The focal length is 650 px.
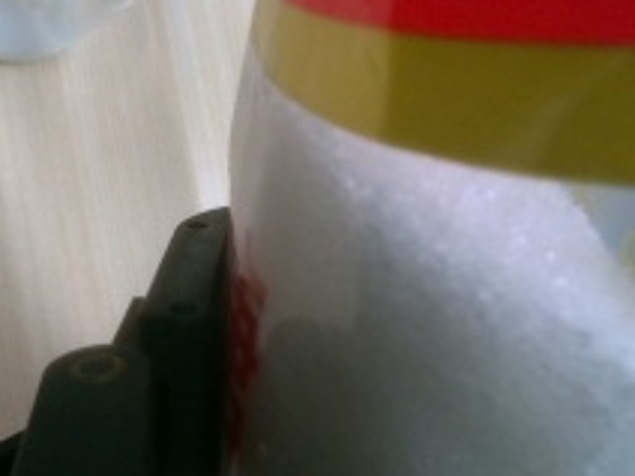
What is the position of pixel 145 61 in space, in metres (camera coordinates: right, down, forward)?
(-0.062, -0.064, 0.230)

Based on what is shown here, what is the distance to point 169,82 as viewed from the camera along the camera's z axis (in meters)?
0.238

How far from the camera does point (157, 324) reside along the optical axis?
0.253 ft

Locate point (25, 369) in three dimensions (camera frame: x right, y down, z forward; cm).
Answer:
(-7.5, 3.4, 16.5)

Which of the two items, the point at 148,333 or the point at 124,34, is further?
the point at 124,34

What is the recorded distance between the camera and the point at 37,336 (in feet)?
0.557

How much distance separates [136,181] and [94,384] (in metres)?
0.154

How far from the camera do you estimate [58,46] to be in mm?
191

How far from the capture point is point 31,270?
173 millimetres

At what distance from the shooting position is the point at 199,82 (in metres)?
0.255

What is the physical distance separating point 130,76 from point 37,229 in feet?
0.234

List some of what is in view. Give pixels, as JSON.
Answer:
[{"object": "bag", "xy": [489, 351]}]

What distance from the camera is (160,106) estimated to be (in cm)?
23.1

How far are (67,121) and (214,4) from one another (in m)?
0.108

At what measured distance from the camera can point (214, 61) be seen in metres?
0.265

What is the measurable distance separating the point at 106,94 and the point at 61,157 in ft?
0.106

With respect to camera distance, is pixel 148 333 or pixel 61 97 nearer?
pixel 148 333

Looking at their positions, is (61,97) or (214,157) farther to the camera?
(214,157)
